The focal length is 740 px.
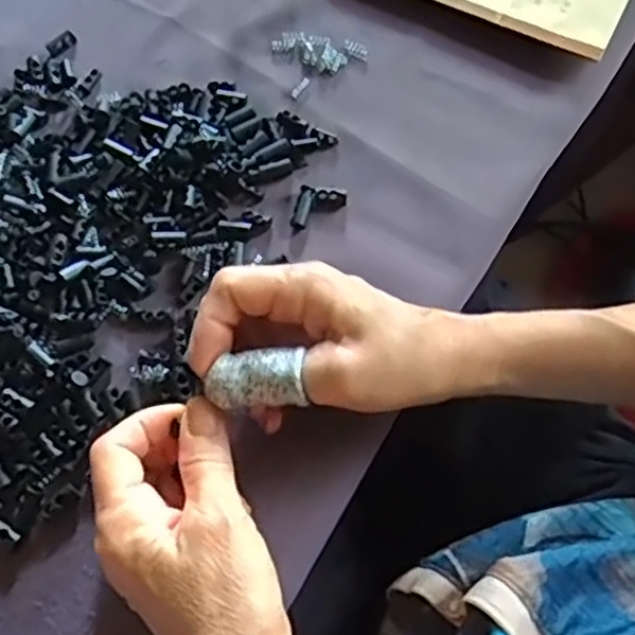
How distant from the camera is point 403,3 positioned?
1.451ft

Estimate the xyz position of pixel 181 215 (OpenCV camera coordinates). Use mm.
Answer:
(-73, -56, 395)

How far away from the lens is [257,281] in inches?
12.32

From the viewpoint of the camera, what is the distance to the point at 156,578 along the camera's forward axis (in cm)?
28.5

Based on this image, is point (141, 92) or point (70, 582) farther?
point (141, 92)

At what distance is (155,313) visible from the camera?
1.259 feet

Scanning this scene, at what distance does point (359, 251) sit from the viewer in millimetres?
396

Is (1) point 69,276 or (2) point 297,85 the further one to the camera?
(2) point 297,85

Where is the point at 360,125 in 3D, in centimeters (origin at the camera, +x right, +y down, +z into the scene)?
(2.5, -11.2, 41.7)

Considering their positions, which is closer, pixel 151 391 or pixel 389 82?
pixel 151 391

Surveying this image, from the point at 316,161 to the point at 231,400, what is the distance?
159 millimetres

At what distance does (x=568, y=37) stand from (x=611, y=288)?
0.407 m

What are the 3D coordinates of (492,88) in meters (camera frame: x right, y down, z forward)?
(0.104, -0.137, 0.424)

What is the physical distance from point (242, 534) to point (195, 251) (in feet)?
0.515

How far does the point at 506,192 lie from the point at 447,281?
0.219ft

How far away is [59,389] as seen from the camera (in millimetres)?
367

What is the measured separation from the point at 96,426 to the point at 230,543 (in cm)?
11.1

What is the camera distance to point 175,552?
286 millimetres

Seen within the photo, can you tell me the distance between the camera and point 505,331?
12.95 inches

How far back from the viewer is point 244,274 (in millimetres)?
315

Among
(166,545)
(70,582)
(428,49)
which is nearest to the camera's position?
(166,545)

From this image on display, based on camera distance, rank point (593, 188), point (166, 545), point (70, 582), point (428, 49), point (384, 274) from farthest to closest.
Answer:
point (593, 188) > point (428, 49) > point (384, 274) > point (70, 582) > point (166, 545)

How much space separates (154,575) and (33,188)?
22.5cm
